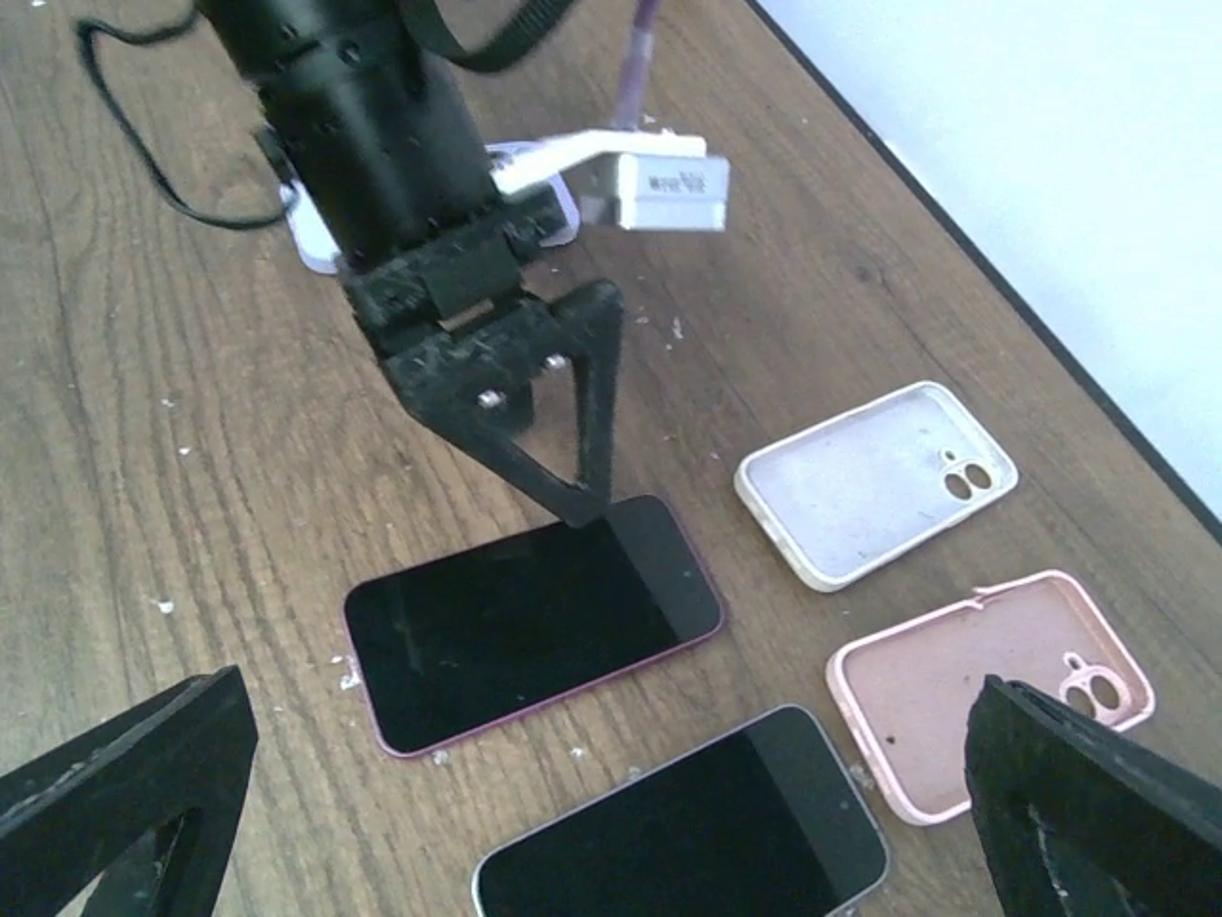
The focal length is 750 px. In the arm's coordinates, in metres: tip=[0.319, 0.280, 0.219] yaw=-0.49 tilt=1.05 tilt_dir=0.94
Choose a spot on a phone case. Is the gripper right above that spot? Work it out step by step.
Phone case: at (846, 495)
Spot straight below the gripper: (480, 866)
Offset right in the image ≈ 0.164 m
Offset up in the image ≈ 0.169 m
Image right, in the arm's axes = (cos(yaw), sin(yaw)) = (cos(-0.49), sin(-0.49)) = (0.882, -0.471)
Image up, in the arm's axes = (-sin(yaw), cos(yaw)) = (0.471, 0.882)
Move = offset right * image right + offset up * image up = 0.164 * (0.882, -0.471) + 0.169 * (0.471, 0.882) = (0.224, 0.072) m
Target = tip + move = (0.319, 0.280) + (0.224, 0.072) = (0.543, 0.352) m
Length of the move = sqrt(0.224^2 + 0.072^2) = 0.235 m
Lined up (within 0.02 m)? 0.235 >= 0.02, so no
